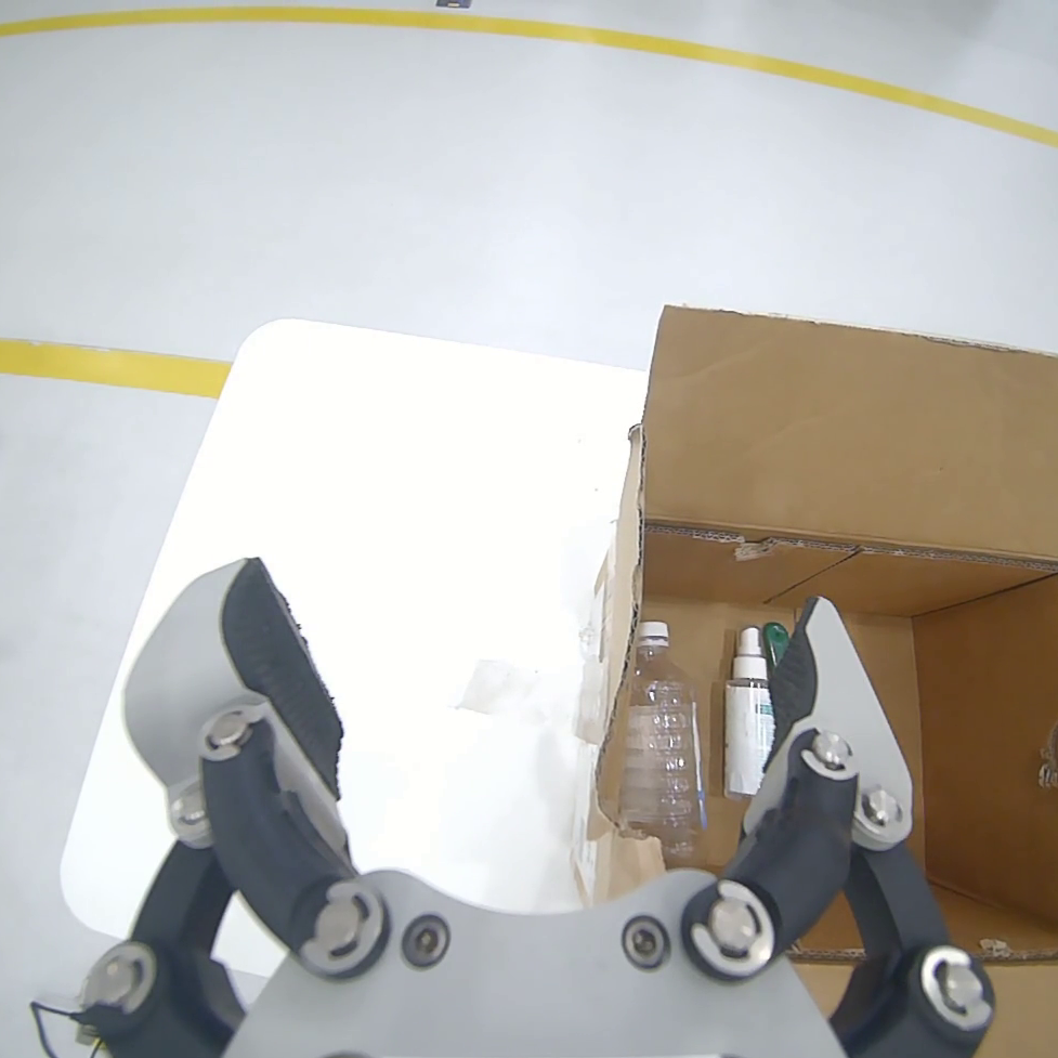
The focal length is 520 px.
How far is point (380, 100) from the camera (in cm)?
143.9
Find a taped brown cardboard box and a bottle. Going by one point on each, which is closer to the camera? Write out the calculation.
Taped brown cardboard box: pixel (932, 486), depth ≈ 29.7 cm
Bottle: pixel (749, 725), depth ≈ 40.4 cm
Depths: 29.7 < 40.4
Closer to the camera: taped brown cardboard box
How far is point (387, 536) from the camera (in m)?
0.48
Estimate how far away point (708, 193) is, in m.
1.37
